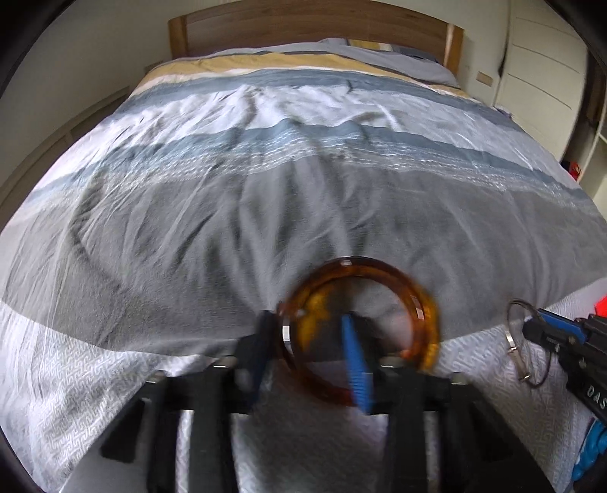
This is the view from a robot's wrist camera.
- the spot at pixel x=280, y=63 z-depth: 69.9cm
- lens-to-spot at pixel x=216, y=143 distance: 22.3cm
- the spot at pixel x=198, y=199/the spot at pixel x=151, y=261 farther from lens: the spot at pixel x=198, y=199
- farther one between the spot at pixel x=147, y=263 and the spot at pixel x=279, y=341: the spot at pixel x=147, y=263
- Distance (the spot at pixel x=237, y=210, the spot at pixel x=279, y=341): 9.2cm
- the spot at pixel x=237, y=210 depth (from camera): 14.9cm
